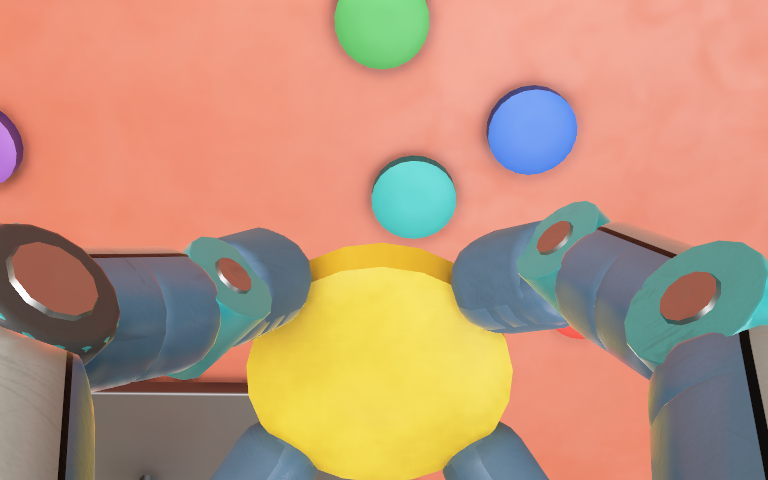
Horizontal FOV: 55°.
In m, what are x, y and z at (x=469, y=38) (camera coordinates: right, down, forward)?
(0.041, -0.096, 0.350)

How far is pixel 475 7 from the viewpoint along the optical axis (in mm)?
343

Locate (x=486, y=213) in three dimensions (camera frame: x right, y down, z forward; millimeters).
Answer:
(55, -14, 391)

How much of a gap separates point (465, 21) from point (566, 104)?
6.3 centimetres

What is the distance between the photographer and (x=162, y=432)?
44.4 cm

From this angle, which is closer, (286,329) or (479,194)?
(286,329)

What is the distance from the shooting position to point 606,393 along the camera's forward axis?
1.459 feet

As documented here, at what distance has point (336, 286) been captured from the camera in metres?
0.112

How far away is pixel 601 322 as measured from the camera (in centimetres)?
8.1

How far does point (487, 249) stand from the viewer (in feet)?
0.350

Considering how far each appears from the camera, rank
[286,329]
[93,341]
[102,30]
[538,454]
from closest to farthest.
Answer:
[93,341] → [286,329] → [102,30] → [538,454]

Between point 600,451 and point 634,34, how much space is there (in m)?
0.260

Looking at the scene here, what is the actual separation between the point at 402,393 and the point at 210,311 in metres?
0.044

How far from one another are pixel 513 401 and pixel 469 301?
357mm

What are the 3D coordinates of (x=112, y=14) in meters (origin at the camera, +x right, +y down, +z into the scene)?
(-0.128, -0.106, 0.345)

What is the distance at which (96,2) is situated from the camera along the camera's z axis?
1.125 ft

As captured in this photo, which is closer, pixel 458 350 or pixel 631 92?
pixel 458 350

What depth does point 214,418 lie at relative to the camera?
439 millimetres

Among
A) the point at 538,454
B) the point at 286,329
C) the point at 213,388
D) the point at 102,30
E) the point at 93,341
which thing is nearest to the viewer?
the point at 93,341

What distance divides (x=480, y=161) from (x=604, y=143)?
6.3 centimetres

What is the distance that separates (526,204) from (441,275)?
284mm

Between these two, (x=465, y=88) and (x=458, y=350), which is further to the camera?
(x=465, y=88)

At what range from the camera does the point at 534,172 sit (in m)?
0.371
